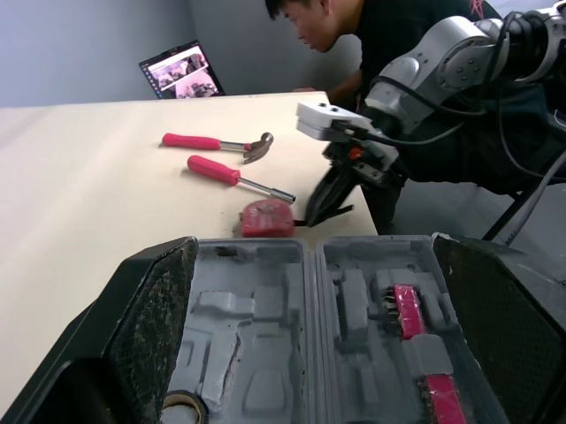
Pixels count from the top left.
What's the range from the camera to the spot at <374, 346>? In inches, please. Approximately 10 inches.
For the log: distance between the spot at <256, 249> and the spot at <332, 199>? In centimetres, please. Approximately 9 centimetres.
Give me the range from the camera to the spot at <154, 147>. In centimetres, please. Approximately 54 centimetres.
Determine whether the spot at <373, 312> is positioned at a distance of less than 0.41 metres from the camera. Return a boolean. True
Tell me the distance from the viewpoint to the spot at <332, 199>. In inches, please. Approximately 14 inches.
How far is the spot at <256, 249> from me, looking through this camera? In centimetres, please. Approximately 33 centimetres.
